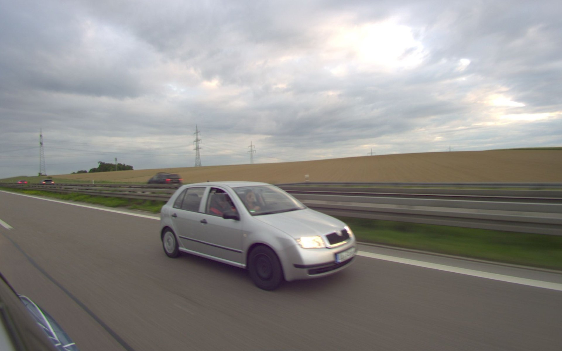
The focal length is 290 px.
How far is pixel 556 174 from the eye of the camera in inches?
1738

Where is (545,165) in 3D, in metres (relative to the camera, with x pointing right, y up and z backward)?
(52.99, 1.79, -57.52)

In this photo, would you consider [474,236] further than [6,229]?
No

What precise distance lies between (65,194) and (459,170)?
6454 cm

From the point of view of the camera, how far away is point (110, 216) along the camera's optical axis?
11.8 m

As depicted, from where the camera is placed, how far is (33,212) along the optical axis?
14172mm

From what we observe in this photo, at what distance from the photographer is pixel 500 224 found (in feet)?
18.4

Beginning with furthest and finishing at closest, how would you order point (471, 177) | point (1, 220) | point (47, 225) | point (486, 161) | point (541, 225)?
point (486, 161)
point (471, 177)
point (1, 220)
point (47, 225)
point (541, 225)

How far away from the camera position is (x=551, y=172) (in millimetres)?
47261

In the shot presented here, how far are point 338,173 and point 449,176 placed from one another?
27.0 metres

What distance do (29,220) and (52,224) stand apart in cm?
207

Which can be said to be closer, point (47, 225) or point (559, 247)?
point (559, 247)

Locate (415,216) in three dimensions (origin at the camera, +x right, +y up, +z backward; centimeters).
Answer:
(312, -92, -656)

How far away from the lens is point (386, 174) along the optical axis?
62487mm

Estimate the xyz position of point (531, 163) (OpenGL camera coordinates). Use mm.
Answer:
(55110, 2387, -63221)

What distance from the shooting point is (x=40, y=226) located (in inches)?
374

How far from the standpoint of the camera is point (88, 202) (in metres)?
19.1

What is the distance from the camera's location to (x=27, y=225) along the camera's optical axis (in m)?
9.79

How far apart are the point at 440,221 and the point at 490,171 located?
59.7 meters

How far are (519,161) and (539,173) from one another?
93.4ft

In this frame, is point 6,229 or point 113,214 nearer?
point 6,229

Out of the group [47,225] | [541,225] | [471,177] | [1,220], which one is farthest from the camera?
[471,177]

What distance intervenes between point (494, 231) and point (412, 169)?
6902cm
